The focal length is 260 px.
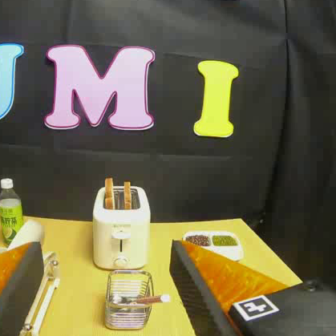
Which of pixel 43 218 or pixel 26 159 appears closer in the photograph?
pixel 26 159

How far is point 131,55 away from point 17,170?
566 mm

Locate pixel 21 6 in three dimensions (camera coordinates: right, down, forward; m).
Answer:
(-0.462, -0.619, 0.615)

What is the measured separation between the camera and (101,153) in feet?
2.620

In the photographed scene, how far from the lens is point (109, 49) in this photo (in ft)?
2.401

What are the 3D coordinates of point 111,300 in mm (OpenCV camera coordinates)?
(-82, 262, 388)

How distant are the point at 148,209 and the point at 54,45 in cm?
63.5

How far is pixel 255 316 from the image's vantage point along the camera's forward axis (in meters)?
0.072

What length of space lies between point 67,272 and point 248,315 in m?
0.546

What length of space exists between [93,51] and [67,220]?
24.29 inches

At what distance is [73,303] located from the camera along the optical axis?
16.52 inches

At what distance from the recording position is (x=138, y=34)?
757 mm

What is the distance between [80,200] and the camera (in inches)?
32.40

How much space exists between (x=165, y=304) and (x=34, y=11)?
101.3 centimetres

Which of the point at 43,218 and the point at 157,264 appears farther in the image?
the point at 43,218

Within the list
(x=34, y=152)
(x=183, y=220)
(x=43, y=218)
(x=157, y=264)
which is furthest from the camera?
(x=183, y=220)

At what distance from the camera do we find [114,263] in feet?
1.714

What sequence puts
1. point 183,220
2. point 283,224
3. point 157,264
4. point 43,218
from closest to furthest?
point 157,264 < point 43,218 < point 183,220 < point 283,224

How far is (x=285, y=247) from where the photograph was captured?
1022mm

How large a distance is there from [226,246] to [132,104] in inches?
21.75

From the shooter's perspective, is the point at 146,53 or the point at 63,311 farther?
the point at 146,53

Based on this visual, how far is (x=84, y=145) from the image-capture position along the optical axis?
778 millimetres

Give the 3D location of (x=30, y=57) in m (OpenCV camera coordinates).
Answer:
(-0.415, -0.394, 0.666)
